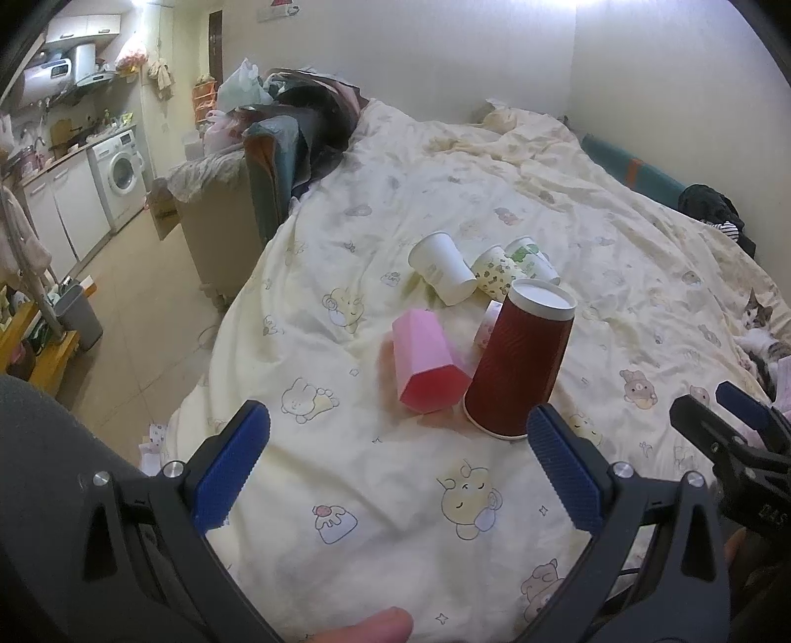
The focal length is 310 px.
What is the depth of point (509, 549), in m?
0.176
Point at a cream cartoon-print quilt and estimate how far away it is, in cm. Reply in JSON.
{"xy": [395, 519], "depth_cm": 18.0}
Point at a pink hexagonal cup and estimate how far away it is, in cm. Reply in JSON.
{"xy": [428, 369], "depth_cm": 25.1}
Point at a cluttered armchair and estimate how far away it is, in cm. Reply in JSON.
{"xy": [266, 162], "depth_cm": 49.6}
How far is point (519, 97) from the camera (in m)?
1.327
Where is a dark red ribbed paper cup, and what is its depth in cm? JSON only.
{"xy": [519, 361], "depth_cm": 22.8}
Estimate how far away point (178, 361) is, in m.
0.883
